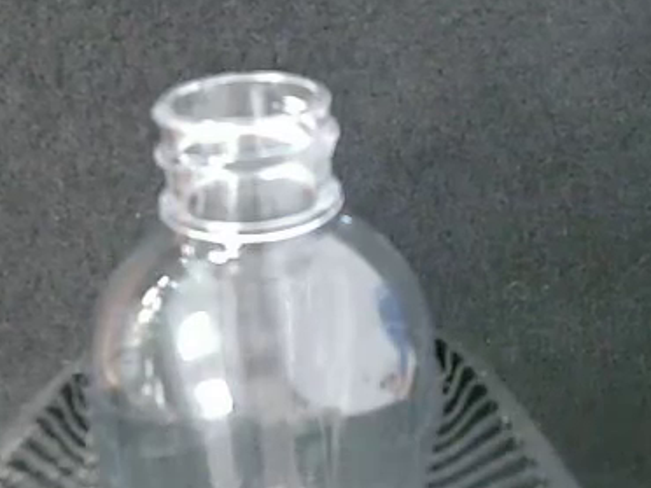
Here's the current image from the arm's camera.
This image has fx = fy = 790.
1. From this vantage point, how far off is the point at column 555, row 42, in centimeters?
19.6 centimeters
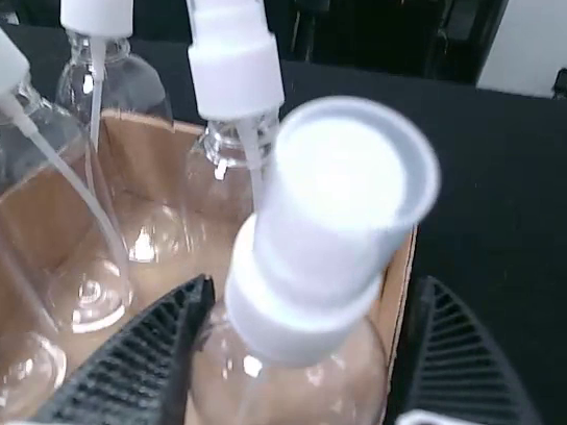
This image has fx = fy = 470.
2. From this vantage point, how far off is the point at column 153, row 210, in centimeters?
26.4 centimeters
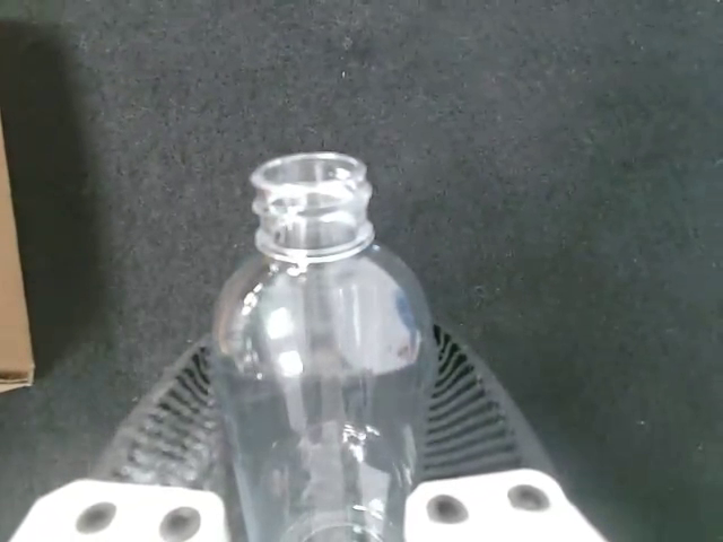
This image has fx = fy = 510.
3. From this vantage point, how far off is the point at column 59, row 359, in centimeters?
18.1 centimeters
